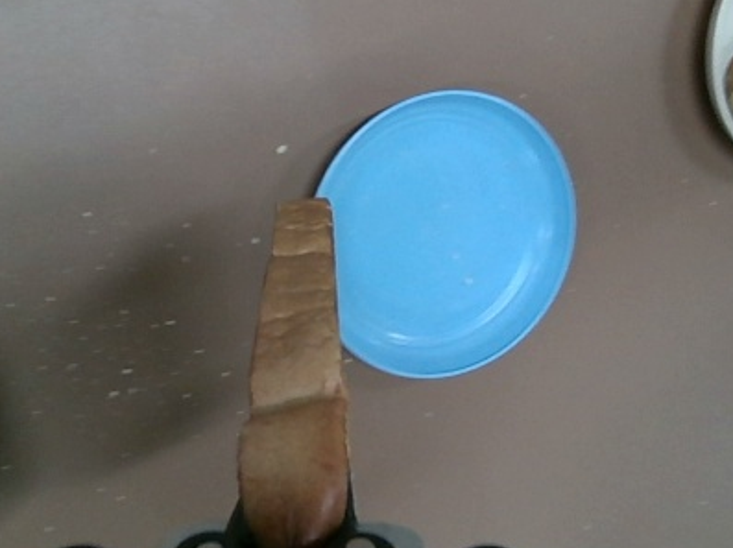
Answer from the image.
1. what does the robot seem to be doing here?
moving a piece of bread
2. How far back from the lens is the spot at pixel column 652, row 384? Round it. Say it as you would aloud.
sixty-two centimetres
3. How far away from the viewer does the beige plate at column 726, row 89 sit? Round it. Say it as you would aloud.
fifty-five centimetres
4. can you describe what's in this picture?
a gripper is holding a long brown piece of bread beside a round blue plate on a brownish surface scattered with crumbs, with a bit of a pale dish at the right edge.
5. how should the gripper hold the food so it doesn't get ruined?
gently, without squashing it
